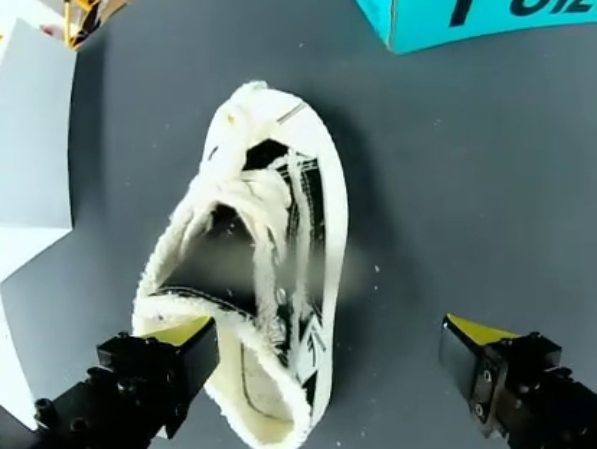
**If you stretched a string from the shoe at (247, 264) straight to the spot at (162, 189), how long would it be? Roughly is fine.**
170 millimetres

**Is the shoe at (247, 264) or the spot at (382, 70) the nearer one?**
the shoe at (247, 264)

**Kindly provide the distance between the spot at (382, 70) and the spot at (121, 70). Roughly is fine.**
306 millimetres

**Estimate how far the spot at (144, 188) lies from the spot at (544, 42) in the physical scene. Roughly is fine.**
409 millimetres

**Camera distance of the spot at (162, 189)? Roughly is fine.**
263 millimetres

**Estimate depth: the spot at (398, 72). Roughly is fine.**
211 millimetres

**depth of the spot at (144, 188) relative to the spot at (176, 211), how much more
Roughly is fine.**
112 millimetres

